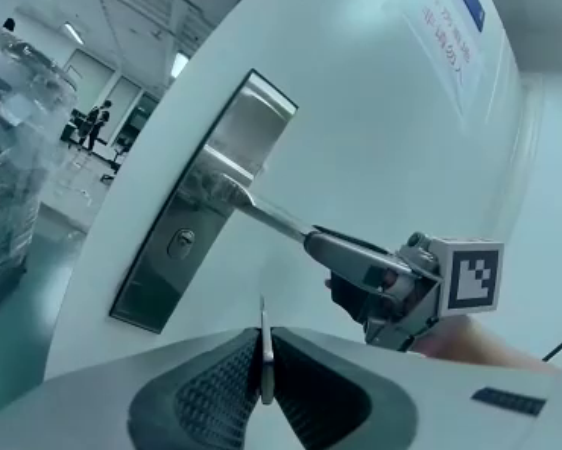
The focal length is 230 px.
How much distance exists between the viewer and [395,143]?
1.137ft

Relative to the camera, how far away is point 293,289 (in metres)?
0.338

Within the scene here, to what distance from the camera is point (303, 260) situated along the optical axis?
0.330 metres

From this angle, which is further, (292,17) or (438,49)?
(438,49)

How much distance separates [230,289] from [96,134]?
495.4cm

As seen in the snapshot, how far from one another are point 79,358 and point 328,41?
0.552m

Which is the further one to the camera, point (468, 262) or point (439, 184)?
point (439, 184)

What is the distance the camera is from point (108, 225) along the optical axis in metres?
0.208

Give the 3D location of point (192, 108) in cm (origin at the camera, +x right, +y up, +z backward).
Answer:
(-9.2, 12.2, -21.3)

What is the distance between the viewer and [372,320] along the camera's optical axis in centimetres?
22.3

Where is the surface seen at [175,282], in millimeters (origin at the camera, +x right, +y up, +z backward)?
(-125, -69, -253)

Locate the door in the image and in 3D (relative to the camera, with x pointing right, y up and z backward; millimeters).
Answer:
[385, 88], at (165, 210, -311)

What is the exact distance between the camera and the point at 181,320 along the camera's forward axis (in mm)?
276

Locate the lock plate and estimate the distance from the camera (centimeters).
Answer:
(157, 280), 24.3 centimeters

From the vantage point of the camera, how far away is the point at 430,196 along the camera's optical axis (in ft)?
1.395

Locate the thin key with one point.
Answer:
(263, 339)

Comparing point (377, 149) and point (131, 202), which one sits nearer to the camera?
point (131, 202)

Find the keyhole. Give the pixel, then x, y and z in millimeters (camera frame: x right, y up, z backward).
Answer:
[181,237], at (-110, -15, -240)

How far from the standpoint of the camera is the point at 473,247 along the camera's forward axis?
189mm

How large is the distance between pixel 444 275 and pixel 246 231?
0.723 feet

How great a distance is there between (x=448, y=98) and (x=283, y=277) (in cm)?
48.6
